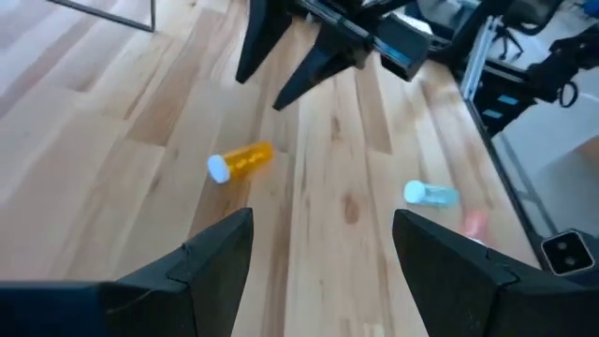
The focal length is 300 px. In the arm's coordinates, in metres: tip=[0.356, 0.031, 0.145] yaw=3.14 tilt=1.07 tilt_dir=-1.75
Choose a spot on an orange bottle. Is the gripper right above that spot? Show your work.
Orange bottle: at (231, 165)
Where the gripper would land: (250, 328)
Offset right in the image ~ -0.036 m
Offset up in the image ~ 0.135 m
Image right, in the arm's axes = (cos(yaw), sin(yaw)) = (cos(3.14), sin(3.14)) = (-1.000, 0.002)
Image up, in the arm's axes = (-sin(yaw), cos(yaw)) = (-0.002, -1.000)
Move = offset right * image right + offset up * image up = -0.036 * (-1.000, 0.002) + 0.135 * (-0.002, -1.000) = (0.036, -0.135) m
New position = tip + move = (0.356, 0.031) + (0.036, -0.135) = (0.392, -0.104) m
Length of the move = sqrt(0.036**2 + (-0.135)**2) = 0.140 m
Lined up (within 0.02 m)? 0.140 >= 0.02, so no
